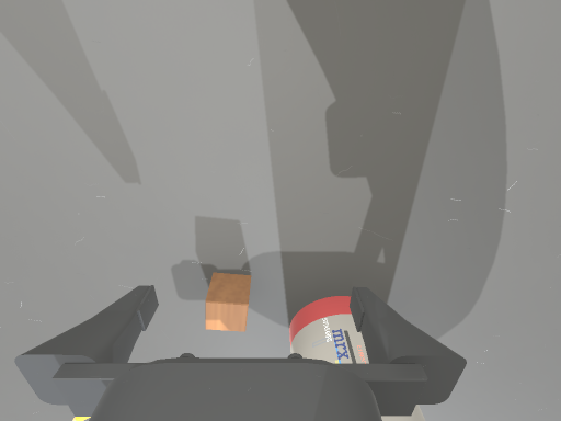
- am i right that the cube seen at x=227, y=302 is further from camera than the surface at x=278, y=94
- Yes
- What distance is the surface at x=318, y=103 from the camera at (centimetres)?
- 12.2 cm
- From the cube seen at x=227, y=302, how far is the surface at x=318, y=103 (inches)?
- 4.5 in
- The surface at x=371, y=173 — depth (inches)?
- 5.5 in
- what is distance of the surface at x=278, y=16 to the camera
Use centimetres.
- 10.6 cm
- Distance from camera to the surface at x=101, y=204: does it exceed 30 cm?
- No
